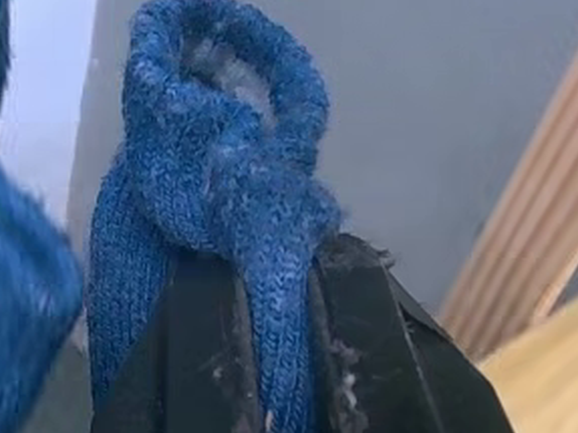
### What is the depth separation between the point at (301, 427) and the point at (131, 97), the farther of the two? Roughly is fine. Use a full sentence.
The distance from the camera to the point at (131, 97) exceeds that to the point at (301, 427) by 2 cm.

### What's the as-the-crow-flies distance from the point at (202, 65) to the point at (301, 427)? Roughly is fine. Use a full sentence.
The Euclidean distance from the point at (202, 65) to the point at (301, 427) measures 5 cm.

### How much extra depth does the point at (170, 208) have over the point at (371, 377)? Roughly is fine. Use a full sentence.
With the point at (371, 377) set to zero depth, the point at (170, 208) sits at 2 cm.

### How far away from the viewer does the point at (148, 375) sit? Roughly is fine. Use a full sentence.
The distance between the lens and the point at (148, 375) is 7 cm.

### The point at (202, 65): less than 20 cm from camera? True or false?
true

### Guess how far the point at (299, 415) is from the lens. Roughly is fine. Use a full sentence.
The depth at the point at (299, 415) is 7 cm.

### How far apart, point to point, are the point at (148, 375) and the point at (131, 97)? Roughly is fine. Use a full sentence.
In the real scene, the point at (148, 375) and the point at (131, 97) are separated by 4 cm, point to point.

